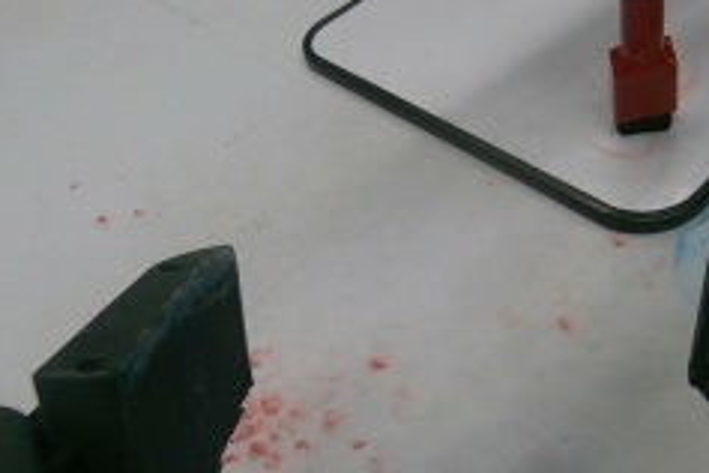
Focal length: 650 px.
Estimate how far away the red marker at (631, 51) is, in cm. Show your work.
Actual size ~ 1.5 cm
Edge pixels: (610, 53), (670, 50)
Size in pixels = sqrt((670 - 610)**2 + (53 - 50)**2) = 60 px
Distance = focal length * actual size / size in pixels = 650 * 1.5 / 60 = 16.2 cm
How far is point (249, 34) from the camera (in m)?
0.26
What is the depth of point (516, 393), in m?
0.15
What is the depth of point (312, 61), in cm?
23.1
